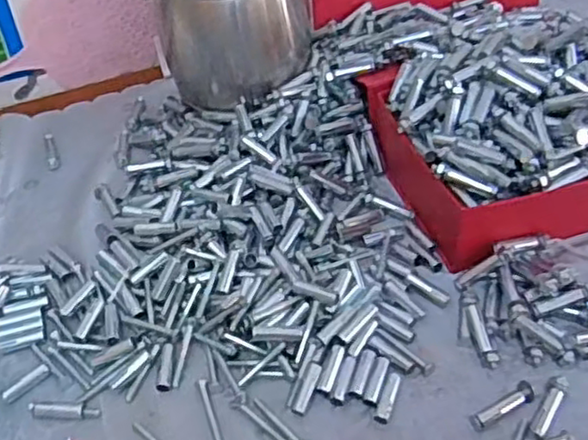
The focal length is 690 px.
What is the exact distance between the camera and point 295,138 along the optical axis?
2.267 feet

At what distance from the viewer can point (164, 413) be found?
0.518 m

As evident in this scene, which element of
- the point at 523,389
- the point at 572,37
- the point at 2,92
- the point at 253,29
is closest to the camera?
the point at 523,389

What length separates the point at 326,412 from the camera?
50.9 cm

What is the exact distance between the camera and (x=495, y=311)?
0.556 meters

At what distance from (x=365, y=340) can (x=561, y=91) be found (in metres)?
0.270

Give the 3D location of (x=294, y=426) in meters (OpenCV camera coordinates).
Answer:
(0.000, 0.151, 0.502)

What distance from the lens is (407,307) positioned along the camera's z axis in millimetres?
562

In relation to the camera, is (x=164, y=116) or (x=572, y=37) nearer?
(x=572, y=37)

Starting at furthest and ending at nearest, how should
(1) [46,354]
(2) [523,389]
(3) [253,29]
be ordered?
(3) [253,29] → (1) [46,354] → (2) [523,389]

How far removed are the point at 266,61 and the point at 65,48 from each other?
282 mm

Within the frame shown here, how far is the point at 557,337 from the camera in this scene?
1.733 ft

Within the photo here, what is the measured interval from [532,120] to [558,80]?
0.045 m

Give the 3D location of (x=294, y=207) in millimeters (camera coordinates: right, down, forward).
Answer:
(1, -12, 640)

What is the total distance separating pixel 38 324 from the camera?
585 mm

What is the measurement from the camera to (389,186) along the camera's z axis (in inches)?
27.12

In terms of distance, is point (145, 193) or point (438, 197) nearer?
point (438, 197)

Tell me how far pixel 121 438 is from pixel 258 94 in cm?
38.2

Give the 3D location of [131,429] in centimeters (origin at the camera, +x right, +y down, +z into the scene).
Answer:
(-12.2, 15.7, 51.2)

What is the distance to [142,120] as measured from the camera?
77.5 centimetres

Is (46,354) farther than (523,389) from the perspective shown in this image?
Yes

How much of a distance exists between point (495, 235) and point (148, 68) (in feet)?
1.621

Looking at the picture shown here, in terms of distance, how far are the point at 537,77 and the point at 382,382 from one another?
0.291 metres
